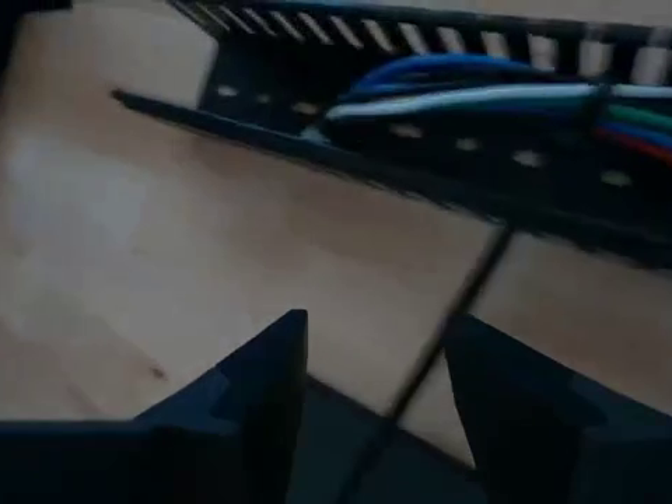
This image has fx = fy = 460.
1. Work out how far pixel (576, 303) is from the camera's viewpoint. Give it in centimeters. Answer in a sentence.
Along the camera's viewing axis, pixel (576, 303) is 14.5 centimeters out.
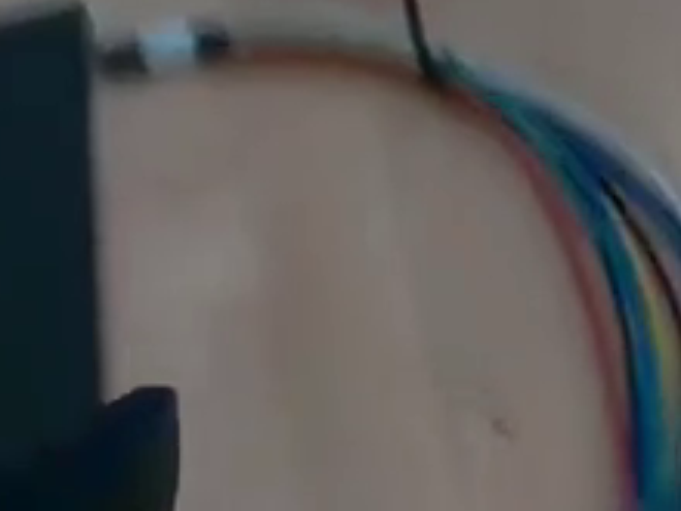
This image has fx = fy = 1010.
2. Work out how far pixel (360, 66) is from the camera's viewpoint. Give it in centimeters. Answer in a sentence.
Along the camera's viewing axis, pixel (360, 66) is 34.2 centimeters out.
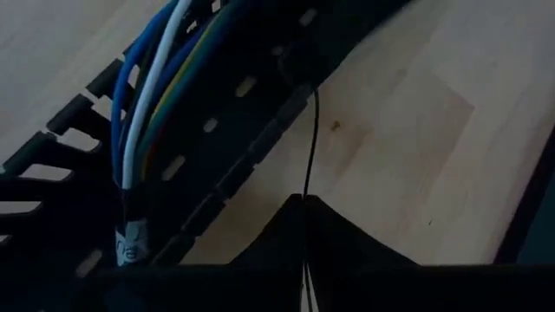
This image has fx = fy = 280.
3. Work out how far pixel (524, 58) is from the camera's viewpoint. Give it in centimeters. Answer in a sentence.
Along the camera's viewing axis, pixel (524, 58) is 16.8 centimeters out.
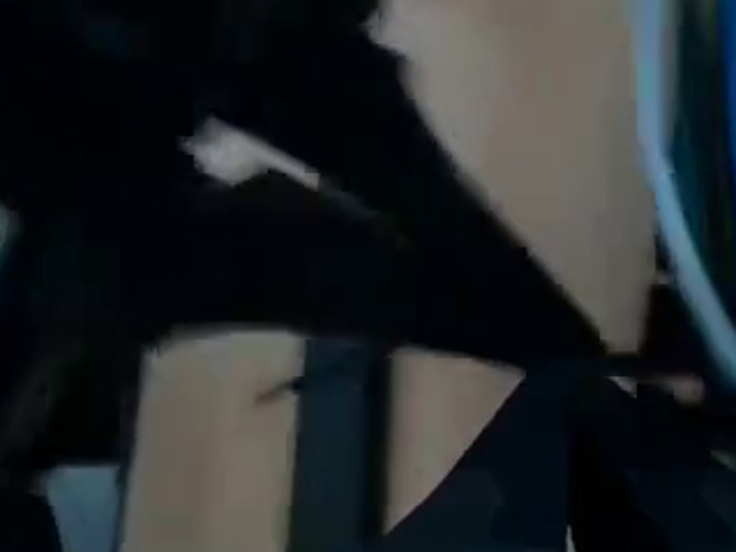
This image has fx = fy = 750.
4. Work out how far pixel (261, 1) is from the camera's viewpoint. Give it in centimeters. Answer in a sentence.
Along the camera's viewing axis, pixel (261, 1) is 10.2 centimeters out.
